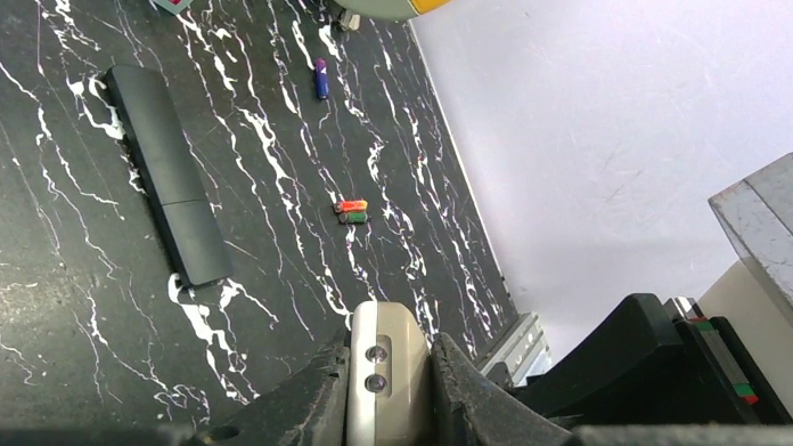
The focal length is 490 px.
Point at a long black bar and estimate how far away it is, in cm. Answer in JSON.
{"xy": [189, 228], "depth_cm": 32.6}
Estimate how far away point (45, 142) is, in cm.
27.5
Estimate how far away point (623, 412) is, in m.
0.182
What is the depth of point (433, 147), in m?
0.698
